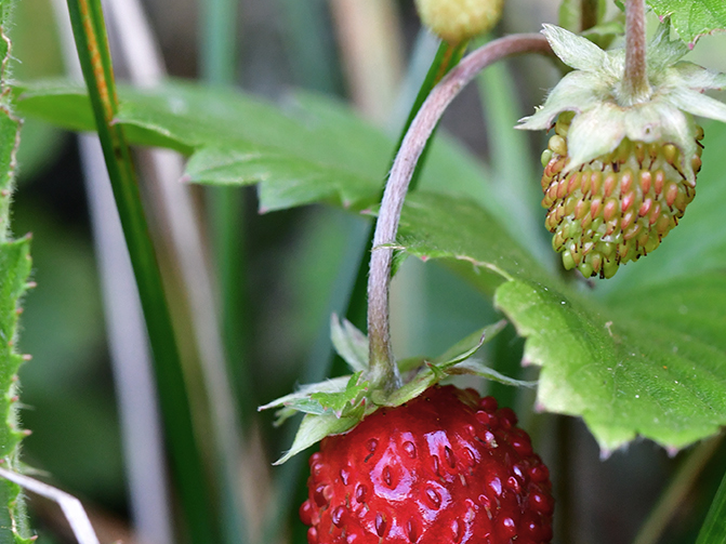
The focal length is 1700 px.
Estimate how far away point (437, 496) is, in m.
0.09
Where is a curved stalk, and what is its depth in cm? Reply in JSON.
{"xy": [400, 189], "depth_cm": 8.9}
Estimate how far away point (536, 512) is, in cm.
9.4
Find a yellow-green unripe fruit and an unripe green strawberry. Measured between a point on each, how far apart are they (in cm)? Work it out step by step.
Yellow-green unripe fruit: pixel (615, 199), depth ≈ 8.8 cm
Unripe green strawberry: pixel (622, 148), depth ≈ 8.8 cm
Gap in the image plane ≈ 0.3 cm
Depth gap = 8.8 - 8.8 = 0.0 cm
Straight-line distance = √(gap in the image plane² + depth gap²) = √(0.3² + 0.0²) = 0.3 cm
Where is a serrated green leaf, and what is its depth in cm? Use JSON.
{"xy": [635, 336], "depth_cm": 9.8}
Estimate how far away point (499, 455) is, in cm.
9.4
